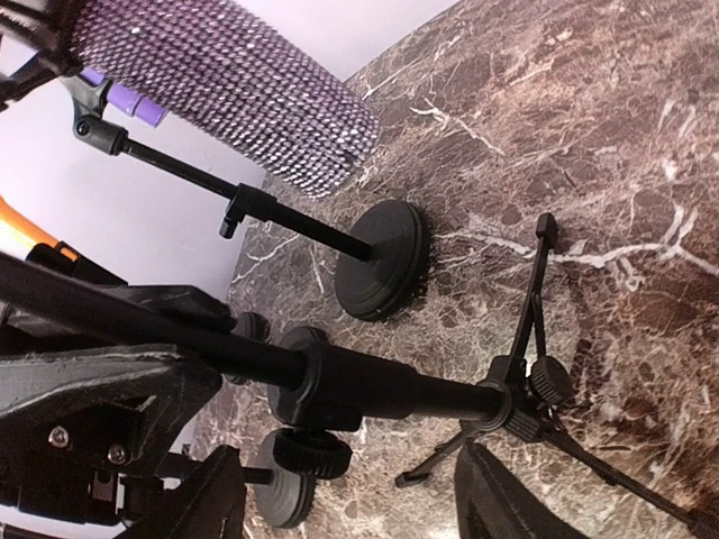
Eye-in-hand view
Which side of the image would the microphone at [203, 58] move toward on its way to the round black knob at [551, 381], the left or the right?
Right
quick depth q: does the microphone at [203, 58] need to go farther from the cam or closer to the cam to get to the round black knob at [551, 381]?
Farther
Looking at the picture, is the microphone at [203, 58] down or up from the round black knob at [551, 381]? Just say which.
Up
